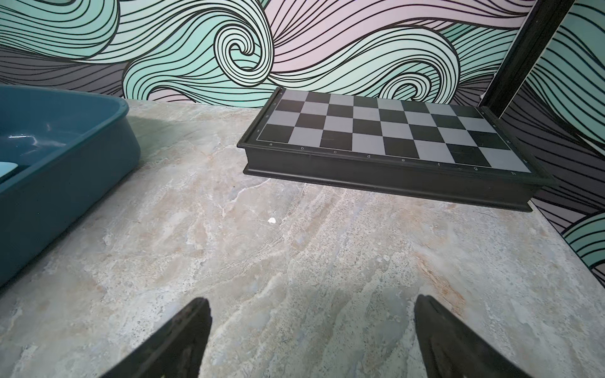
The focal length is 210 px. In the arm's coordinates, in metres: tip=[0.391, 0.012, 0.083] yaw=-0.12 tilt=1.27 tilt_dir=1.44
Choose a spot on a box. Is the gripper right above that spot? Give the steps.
Box: pixel (65, 183)
Where the gripper would land: (304, 350)
Offset right in the picture ≈ -0.219 m
Offset up in the picture ≈ 0.107 m
Picture right, in the arm's axes = (cos(yaw), sin(yaw)) = (cos(-0.12), sin(-0.12)) = (0.993, -0.120)
Picture up, in the arm's axes = (-sin(yaw), cos(yaw)) = (0.120, 0.993)
Move = offset right × picture right + offset up × picture up = -0.219 × (0.993, -0.120) + 0.107 × (0.120, 0.993) = (-0.205, 0.133) m
New position = tip + move = (0.391, 0.012) + (-0.205, 0.133) = (0.186, 0.145) m
Length of the move = √((-0.205)² + 0.133²) = 0.244 m
Lined up (within 0.02 m)? 0.244 ≥ 0.02, so no
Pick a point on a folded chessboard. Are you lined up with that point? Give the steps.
Folded chessboard: pixel (392, 137)
Where the gripper would land: (304, 350)
Offset right in the picture ≈ 0.113 m
Offset up in the picture ≈ 0.211 m
Picture right, in the arm's axes = (cos(yaw), sin(yaw)) = (cos(-0.12), sin(-0.12)) = (0.993, -0.120)
Picture up, in the arm's axes = (-sin(yaw), cos(yaw)) = (0.120, 0.993)
Move = offset right × picture right + offset up × picture up = 0.113 × (0.993, -0.120) + 0.211 × (0.120, 0.993) = (0.138, 0.196) m
New position = tip + move = (0.391, 0.012) + (0.138, 0.196) = (0.529, 0.208) m
Length of the move = √(0.138² + 0.196²) = 0.240 m
Lined up (within 0.02 m)? 0.240 ≥ 0.02, so no
